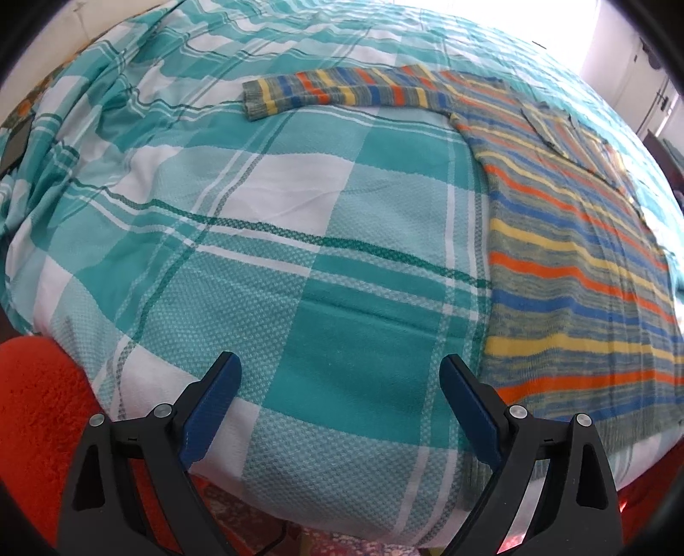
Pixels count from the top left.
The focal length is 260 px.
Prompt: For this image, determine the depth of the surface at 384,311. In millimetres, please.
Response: 132 mm.

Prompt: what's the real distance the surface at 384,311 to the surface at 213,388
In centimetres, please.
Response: 8.8 cm.

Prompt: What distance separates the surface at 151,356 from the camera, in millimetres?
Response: 106 mm.

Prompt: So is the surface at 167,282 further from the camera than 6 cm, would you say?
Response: Yes.

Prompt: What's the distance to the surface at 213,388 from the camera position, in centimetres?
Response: 8.2 cm.

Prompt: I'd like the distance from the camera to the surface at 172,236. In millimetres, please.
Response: 152 mm.

